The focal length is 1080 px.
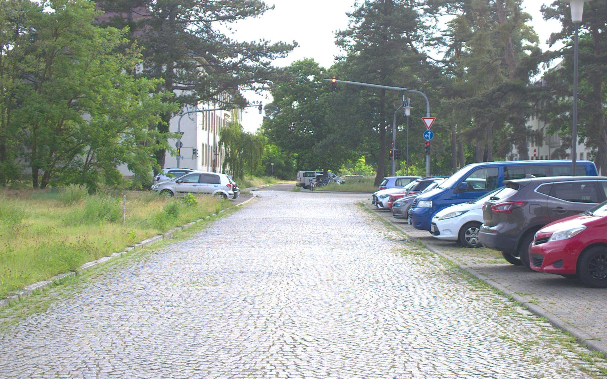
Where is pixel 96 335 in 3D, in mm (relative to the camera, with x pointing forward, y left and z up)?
(10441, 1974, -1435)

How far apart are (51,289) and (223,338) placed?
4689mm

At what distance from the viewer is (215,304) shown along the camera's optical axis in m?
12.8

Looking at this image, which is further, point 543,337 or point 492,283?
point 492,283

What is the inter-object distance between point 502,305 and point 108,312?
199 inches

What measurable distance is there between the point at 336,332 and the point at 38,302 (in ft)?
15.0

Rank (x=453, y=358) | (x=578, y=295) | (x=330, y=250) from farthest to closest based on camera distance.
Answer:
(x=330, y=250) → (x=578, y=295) → (x=453, y=358)

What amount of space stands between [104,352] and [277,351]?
151cm

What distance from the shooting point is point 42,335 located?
1045cm

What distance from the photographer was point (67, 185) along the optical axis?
48036mm

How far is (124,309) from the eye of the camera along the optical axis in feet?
40.8

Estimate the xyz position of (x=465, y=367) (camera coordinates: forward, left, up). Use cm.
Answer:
(888, -134, -148)

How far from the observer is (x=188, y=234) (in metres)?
27.6

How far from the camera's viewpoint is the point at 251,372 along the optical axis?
8.39m

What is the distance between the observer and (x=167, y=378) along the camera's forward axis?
318 inches

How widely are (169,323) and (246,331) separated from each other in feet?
3.42

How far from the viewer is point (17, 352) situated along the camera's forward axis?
9559 mm

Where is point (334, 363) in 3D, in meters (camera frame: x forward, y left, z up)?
(8.89, -0.27, -1.45)

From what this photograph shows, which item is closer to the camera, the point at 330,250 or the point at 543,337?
the point at 543,337

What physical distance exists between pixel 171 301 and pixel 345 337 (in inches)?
136

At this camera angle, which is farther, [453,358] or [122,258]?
[122,258]

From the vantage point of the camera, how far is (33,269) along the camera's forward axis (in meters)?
15.4

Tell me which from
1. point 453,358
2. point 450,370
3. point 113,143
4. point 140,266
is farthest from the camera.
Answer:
point 113,143
